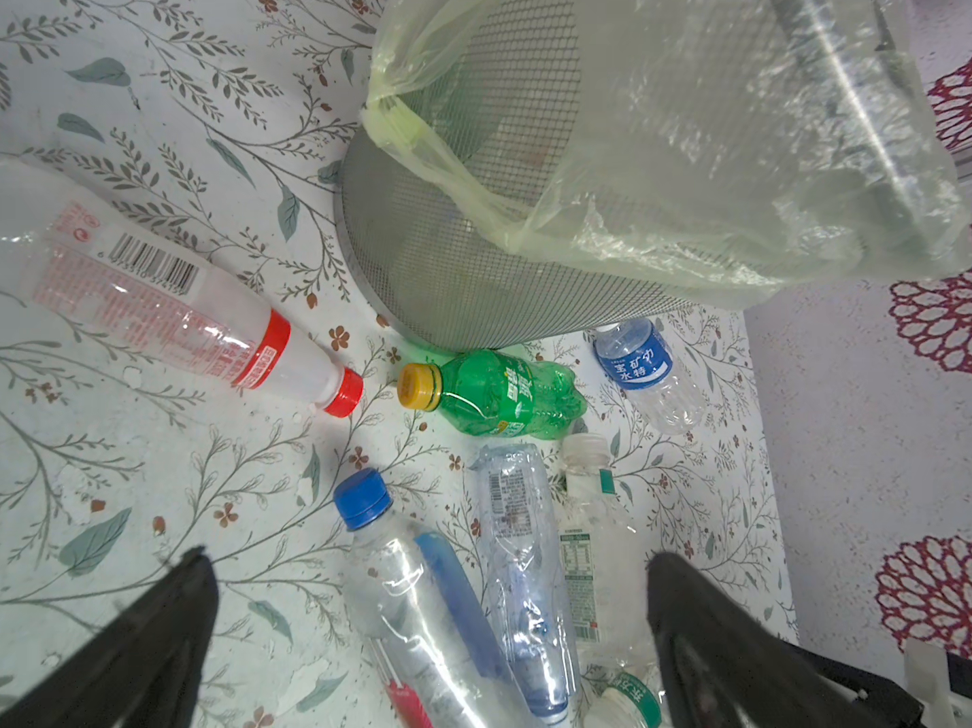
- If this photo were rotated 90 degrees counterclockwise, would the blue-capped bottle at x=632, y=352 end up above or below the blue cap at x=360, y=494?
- above
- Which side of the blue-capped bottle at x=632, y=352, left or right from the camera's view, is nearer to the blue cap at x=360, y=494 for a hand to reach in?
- left
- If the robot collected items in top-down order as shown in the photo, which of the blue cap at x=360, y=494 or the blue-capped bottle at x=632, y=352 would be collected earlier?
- the blue-capped bottle
